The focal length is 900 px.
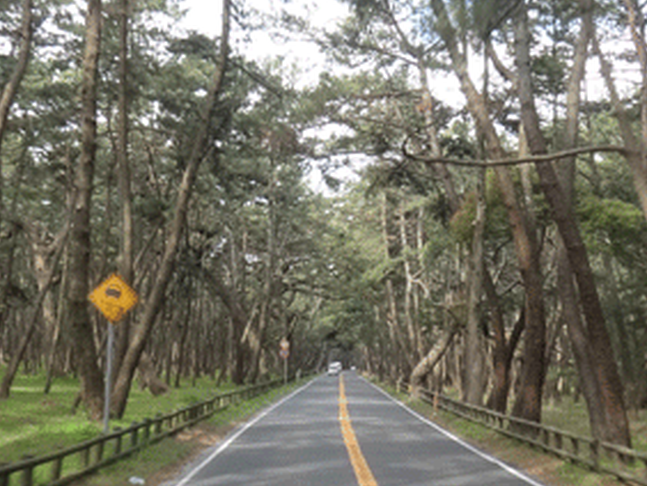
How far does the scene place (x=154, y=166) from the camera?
3643 centimetres

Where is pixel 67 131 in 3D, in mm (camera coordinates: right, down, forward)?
(-8407, -3634, 30248)

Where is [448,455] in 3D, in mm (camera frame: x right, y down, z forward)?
(2578, 4372, 18225)

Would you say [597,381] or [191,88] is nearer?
[597,381]

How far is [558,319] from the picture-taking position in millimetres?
33591

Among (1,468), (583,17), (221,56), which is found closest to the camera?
(1,468)

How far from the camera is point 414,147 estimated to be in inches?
1060

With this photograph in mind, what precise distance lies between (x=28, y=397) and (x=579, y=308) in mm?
22055

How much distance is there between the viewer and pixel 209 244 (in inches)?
1712

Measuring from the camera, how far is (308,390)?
55.6 meters

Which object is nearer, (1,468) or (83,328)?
(1,468)

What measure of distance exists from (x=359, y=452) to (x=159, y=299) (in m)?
8.30

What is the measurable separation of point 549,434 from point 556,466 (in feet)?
6.79

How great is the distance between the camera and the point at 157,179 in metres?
36.2

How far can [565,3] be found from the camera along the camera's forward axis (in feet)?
62.2

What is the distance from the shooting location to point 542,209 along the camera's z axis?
83.0 feet

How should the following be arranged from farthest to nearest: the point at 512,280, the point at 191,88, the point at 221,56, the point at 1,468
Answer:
1. the point at 512,280
2. the point at 191,88
3. the point at 221,56
4. the point at 1,468

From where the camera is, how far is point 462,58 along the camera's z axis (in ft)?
62.5

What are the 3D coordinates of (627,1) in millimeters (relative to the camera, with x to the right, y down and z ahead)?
(6645, -5266, 19634)

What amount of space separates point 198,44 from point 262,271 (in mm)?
31364

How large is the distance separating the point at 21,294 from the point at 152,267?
8164 millimetres

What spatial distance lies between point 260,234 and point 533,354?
3438cm

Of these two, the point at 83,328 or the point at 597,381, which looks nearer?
the point at 597,381
